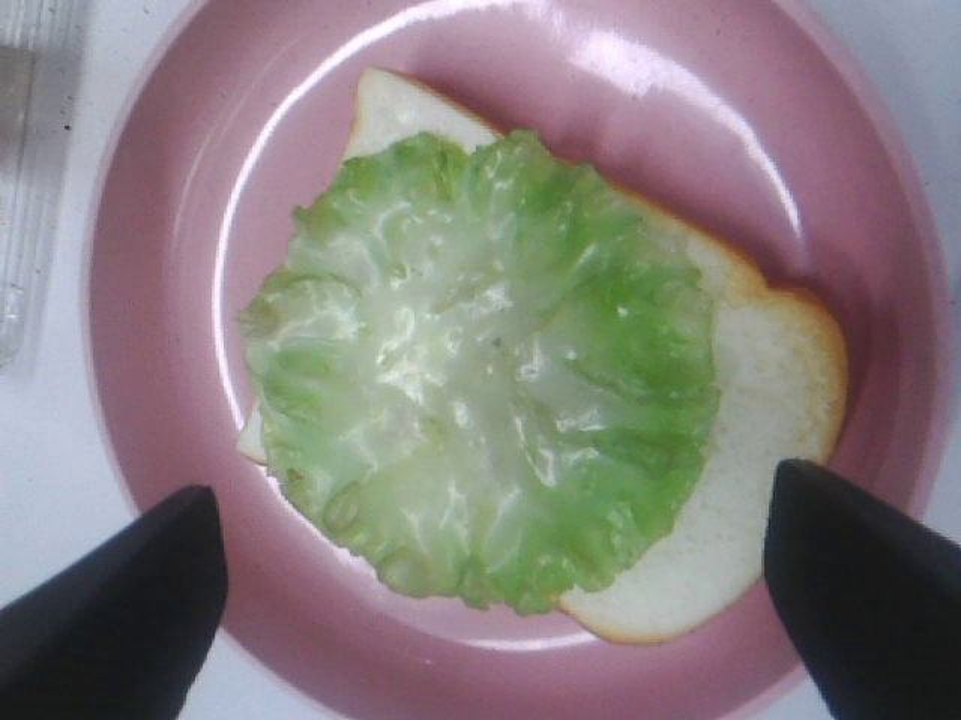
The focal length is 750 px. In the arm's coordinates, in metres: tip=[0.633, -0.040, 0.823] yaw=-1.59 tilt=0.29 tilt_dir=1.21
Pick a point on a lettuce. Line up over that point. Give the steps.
Lettuce: pixel (482, 368)
Where the gripper would land: (539, 413)
Offset right in the picture ≈ -0.013 m
Offset up in the picture ≈ 0.009 m
Picture right, in the arm's axes = (cos(yaw), sin(yaw)) = (cos(-1.59), sin(-1.59)) = (-0.019, -1.000)
Picture up, in the arm's axes = (-sin(yaw), cos(yaw)) = (1.000, -0.019)
Move = offset right × picture right + offset up × picture up = -0.013 × (-0.019, -1.000) + 0.009 × (1.000, -0.019) = (0.009, 0.013) m
Target = tip + move = (0.633, -0.040) + (0.009, 0.013) = (0.642, -0.027) m
Length of the move = √(0.009² + 0.013²) = 0.016 m
Lined up before moving (within 0.02 m)? 0.016 < 0.02, so yes
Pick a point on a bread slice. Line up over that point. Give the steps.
Bread slice: pixel (778, 344)
Where the gripper would land: (539, 413)
Offset right in the picture ≈ 0.050 m
Offset up in the picture ≈ 0.019 m
Picture right, in the arm's axes = (cos(yaw), sin(yaw)) = (cos(-1.59), sin(-1.59)) = (-0.019, -1.000)
Picture up, in the arm's axes = (-sin(yaw), cos(yaw)) = (1.000, -0.019)
Move = offset right × picture right + offset up × picture up = 0.050 × (-0.019, -1.000) + 0.019 × (1.000, -0.019) = (0.018, -0.050) m
Target = tip + move = (0.633, -0.040) + (0.018, -0.050) = (0.651, -0.090) m
Length of the move = √(0.018² + (-0.050)²) = 0.053 m
Lined up before moving (within 0.02 m)? 0.053 ≥ 0.02, so no
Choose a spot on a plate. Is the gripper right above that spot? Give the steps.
Plate: pixel (718, 108)
Where the gripper would land: (539, 413)
Offset right in the picture ≈ 0.034 m
Offset up in the picture ≈ 0.067 m
Picture right, in the arm's axes = (cos(yaw), sin(yaw)) = (cos(-1.59), sin(-1.59)) = (-0.019, -1.000)
Picture up, in the arm's axes = (-sin(yaw), cos(yaw)) = (1.000, -0.019)
Move = offset right × picture right + offset up × picture up = 0.034 × (-0.019, -1.000) + 0.067 × (1.000, -0.019) = (0.066, -0.035) m
Target = tip + move = (0.633, -0.040) + (0.066, -0.035) = (0.699, -0.075) m
Length of the move = √(0.066² + (-0.035)²) = 0.075 m
Lined up (within 0.02 m)? 0.075 ≥ 0.02, so no
